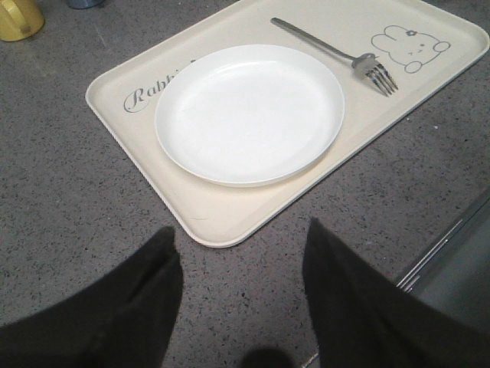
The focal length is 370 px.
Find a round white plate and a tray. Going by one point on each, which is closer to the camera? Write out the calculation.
Round white plate: pixel (250, 113), depth ≈ 37.9 cm
Tray: pixel (218, 215), depth ≈ 31.6 cm
Depths: 31.6 < 37.9
Answer: tray
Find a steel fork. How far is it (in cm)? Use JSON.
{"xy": [364, 64], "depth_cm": 39.1}
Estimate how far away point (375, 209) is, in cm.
30.3
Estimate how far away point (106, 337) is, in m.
0.065
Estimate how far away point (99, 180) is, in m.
0.355
